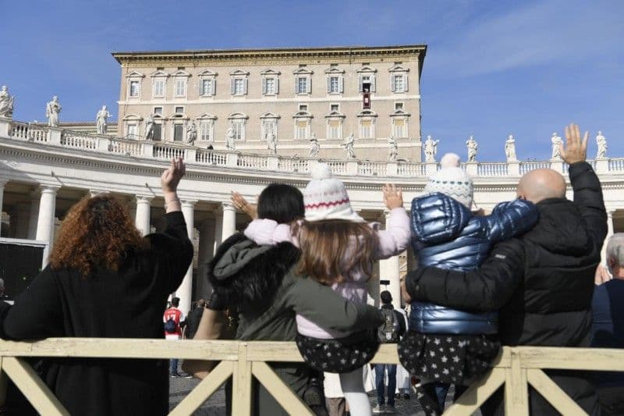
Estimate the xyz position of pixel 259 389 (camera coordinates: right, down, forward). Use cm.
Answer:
(-38, 131, 399)

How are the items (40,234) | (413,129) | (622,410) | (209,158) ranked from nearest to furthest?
1. (622,410)
2. (40,234)
3. (209,158)
4. (413,129)

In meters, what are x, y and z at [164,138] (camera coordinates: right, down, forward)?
(-16.43, -7.76, 61.44)

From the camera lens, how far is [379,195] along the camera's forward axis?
35.1 metres

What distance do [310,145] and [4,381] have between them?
56295 millimetres

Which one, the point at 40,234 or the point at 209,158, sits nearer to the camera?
the point at 40,234

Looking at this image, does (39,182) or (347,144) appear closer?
(39,182)

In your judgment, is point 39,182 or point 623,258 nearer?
point 623,258

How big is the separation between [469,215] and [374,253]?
30.0 inches

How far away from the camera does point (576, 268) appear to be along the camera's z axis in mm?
3635

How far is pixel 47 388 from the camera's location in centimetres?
402

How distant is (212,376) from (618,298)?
3.34 metres

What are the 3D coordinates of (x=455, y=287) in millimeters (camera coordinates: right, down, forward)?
(872, 482, 3330)

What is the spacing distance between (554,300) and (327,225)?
1.60m

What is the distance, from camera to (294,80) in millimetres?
62000

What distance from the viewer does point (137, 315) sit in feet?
13.6

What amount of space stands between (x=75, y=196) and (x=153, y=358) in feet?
98.9

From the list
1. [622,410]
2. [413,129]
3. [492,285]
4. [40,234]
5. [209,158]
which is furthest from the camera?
[413,129]

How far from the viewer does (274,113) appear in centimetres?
6131

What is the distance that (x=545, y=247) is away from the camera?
362 cm

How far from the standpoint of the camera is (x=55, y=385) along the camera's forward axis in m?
4.07

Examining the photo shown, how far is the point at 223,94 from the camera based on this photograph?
6197cm

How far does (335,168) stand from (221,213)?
8011mm
